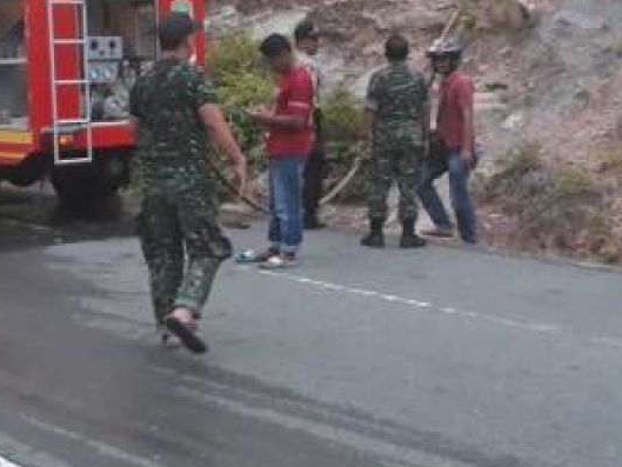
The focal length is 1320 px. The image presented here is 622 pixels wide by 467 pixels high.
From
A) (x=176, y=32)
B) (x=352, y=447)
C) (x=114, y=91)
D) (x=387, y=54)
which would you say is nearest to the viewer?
(x=352, y=447)

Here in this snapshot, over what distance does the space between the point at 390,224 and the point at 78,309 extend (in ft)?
13.7

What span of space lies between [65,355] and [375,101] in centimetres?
413

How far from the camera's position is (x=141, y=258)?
9418mm

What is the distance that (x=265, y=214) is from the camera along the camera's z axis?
1160 centimetres

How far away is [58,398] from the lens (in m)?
5.66

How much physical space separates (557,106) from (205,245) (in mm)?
6622

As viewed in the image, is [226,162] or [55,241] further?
[226,162]

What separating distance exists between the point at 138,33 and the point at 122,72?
46 centimetres

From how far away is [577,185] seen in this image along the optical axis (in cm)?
1056

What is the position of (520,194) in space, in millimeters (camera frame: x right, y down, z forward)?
(1693, -318, 10917)

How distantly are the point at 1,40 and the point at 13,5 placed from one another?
40 centimetres

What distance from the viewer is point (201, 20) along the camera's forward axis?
1204 cm

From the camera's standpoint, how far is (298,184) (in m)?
9.24

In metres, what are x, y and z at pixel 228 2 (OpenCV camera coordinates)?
(-1.20, -3.37, 19.24)

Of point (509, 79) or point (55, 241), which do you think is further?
point (509, 79)

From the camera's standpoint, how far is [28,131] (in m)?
11.1

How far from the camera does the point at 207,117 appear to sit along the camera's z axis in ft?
21.1

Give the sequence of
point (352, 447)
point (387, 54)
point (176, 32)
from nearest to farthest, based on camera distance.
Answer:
1. point (352, 447)
2. point (176, 32)
3. point (387, 54)

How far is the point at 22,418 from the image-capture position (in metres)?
5.36

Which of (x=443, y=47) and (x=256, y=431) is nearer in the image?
(x=256, y=431)

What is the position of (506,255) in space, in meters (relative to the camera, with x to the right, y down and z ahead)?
(1.39, 0.16, 9.60)

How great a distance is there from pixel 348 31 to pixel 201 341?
10919 millimetres
